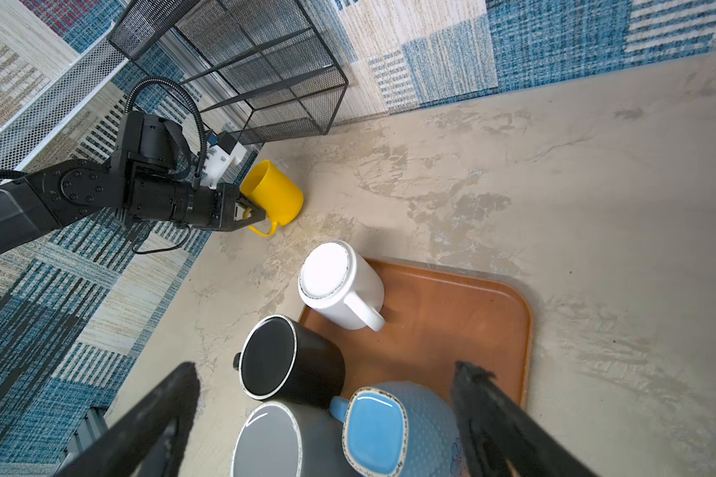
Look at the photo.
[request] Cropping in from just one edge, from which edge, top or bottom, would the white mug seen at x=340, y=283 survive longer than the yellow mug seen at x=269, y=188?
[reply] top
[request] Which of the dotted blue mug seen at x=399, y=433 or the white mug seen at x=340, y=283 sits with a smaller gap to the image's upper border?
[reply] the white mug
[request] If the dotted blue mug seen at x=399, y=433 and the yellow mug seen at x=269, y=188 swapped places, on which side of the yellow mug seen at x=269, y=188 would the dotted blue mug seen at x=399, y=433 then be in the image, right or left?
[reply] left
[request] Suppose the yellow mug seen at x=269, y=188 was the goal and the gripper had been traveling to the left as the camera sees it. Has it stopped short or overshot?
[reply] stopped short
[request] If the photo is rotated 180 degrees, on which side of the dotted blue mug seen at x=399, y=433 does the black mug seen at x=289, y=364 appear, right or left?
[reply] right
